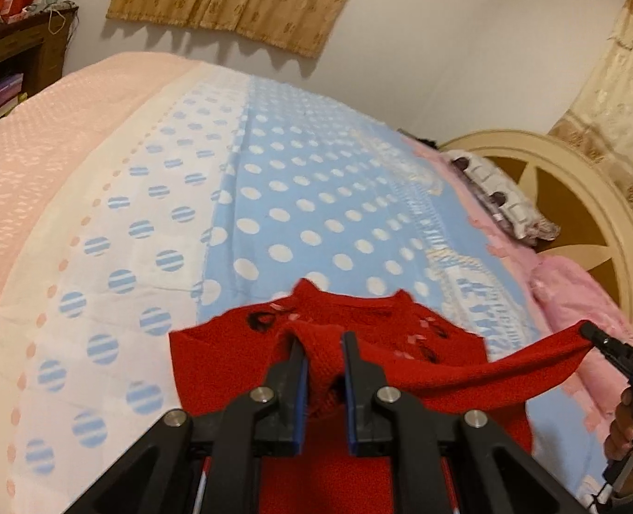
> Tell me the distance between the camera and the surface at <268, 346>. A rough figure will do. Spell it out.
Two hundred thirty-three millimetres
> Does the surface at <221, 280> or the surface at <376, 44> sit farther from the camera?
The surface at <376, 44>
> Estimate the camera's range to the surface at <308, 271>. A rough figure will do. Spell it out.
Three hundred thirty-one millimetres
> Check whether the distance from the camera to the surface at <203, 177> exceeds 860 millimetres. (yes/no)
No
